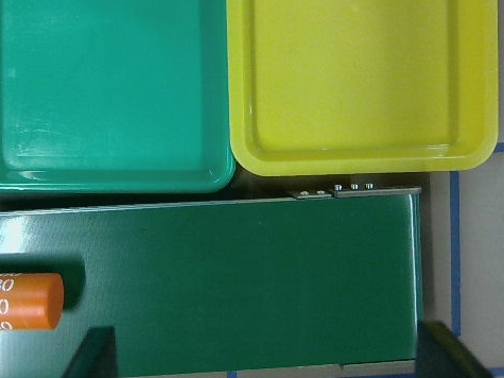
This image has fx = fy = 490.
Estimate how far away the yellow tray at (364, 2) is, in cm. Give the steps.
Real size ≈ 26.4 cm
Opposite edges: (229, 39), (497, 36)
Apparent size = √((497 − 229)² + (39 − 36)²) = 268 px
Distance from the camera = focal length × real size / apparent size = 490 × 26.4 / 268 = 48.3 cm
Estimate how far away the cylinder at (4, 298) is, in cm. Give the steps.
Real size ≈ 4.5 cm
Opposite edges: (4, 273), (5, 329)
Apparent size = √((5 − 4)² + (329 − 273)²) = 56 px
Distance from the camera = focal length × real size / apparent size = 490 × 4.5 / 56 = 39.4 cm
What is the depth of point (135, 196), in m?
0.491
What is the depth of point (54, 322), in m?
0.420
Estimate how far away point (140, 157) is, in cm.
49.8
